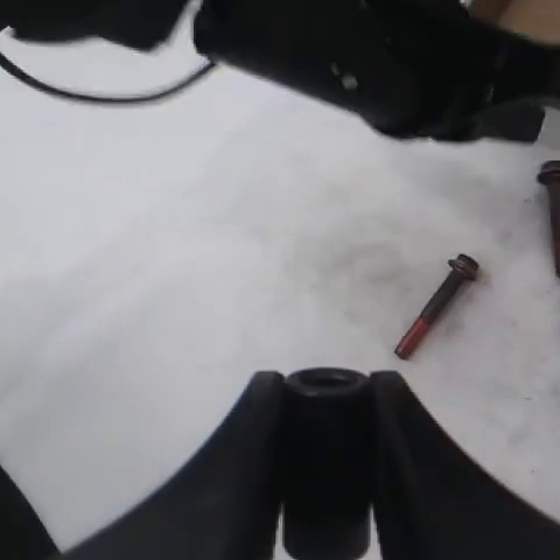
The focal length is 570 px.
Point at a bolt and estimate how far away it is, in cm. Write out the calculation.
Pixel: (464, 267)
Edge pixels: (395, 350), (471, 258)
Apparent size = √((471 − 395)² + (350 − 258)²) = 119 px
True size ≈ 7.3 cm
Distance = focal length × true size / apparent size = 570 × 7.3 / 119 = 35.0 cm
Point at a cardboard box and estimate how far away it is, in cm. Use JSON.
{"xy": [545, 20], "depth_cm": 42.2}
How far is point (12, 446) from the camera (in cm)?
40.5
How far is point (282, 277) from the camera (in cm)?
39.7
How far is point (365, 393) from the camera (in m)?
0.11
